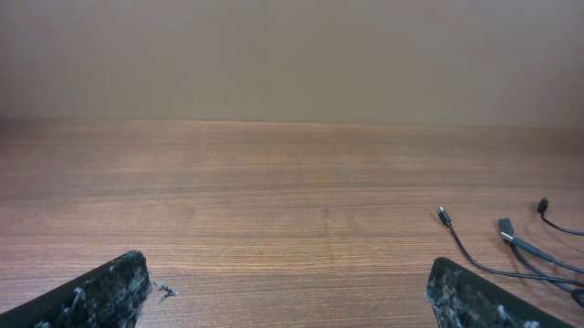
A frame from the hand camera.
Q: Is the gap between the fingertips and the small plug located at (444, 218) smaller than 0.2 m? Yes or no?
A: no
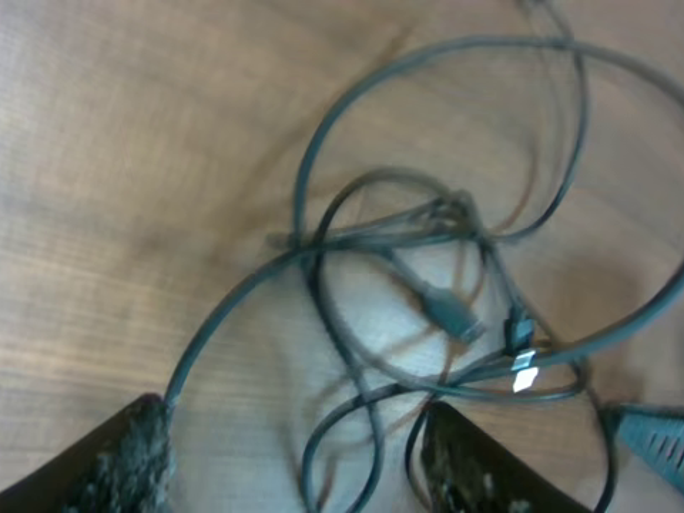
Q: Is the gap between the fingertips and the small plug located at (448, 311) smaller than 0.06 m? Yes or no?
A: no
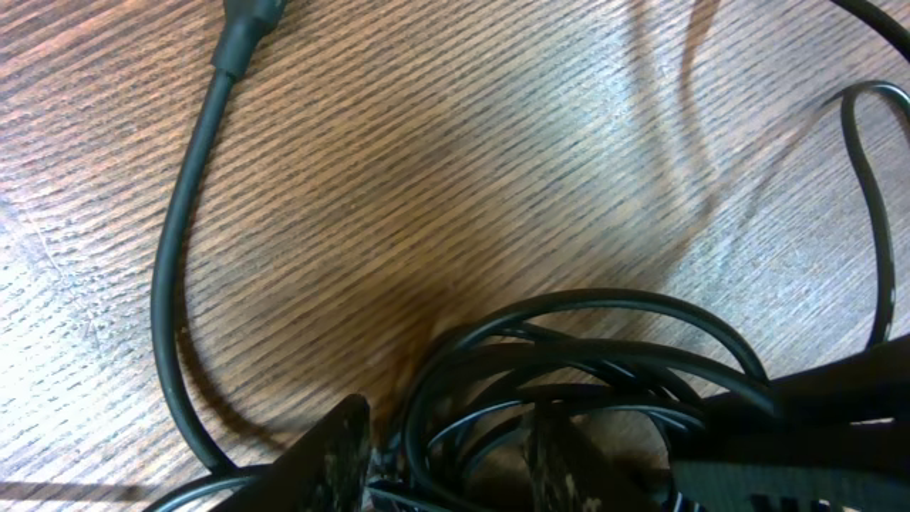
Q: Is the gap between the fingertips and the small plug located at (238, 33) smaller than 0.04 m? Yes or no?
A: no
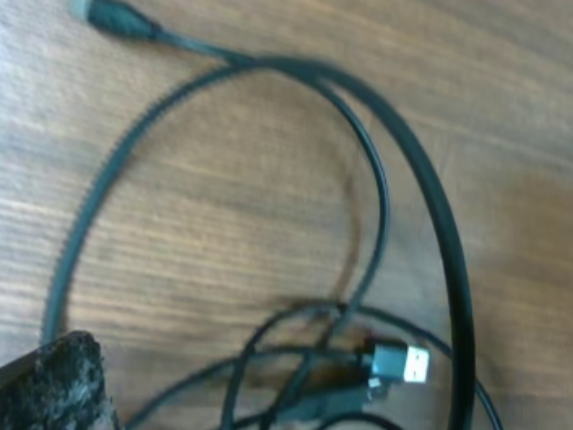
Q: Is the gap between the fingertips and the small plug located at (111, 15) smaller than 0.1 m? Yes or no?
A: no
